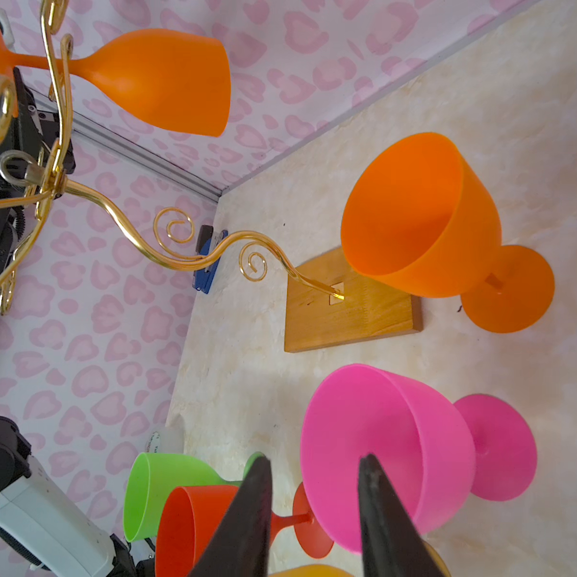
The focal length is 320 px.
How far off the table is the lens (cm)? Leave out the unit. 30.5
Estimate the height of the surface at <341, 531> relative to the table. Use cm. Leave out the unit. 16.0
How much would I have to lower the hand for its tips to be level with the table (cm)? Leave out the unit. 23.4
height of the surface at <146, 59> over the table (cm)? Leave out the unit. 28.7
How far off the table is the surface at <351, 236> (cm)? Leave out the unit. 15.8
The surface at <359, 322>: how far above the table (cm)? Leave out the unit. 2.2
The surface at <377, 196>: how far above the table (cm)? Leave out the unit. 14.7
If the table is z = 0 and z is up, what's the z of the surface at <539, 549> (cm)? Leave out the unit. 0.0
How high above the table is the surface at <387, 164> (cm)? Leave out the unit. 15.7
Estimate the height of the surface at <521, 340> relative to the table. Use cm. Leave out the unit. 0.0
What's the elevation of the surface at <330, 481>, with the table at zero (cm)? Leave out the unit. 14.9
